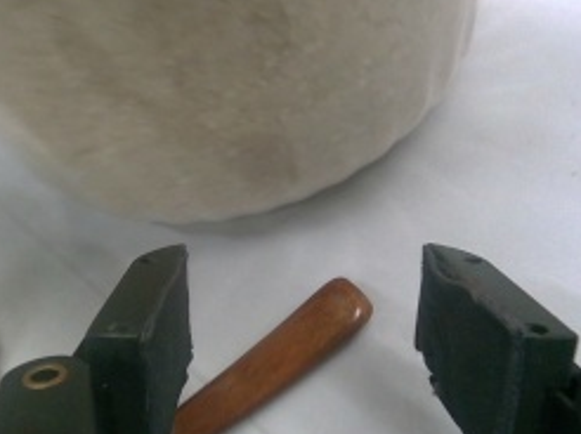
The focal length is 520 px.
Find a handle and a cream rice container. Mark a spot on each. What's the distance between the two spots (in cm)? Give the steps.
Handle: at (279, 359), depth ≈ 13.5 cm
Cream rice container: at (209, 81), depth ≈ 10.5 cm
Gap across the image ≈ 6.5 cm
Depth gap = 13.5 - 10.5 = 3.0 cm
Distance = √(gap across the image² + depth gap²) = √(6.5² + 3.0²) = 7.2 cm
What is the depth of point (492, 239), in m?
0.144
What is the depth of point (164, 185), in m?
0.134
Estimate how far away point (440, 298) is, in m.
0.089
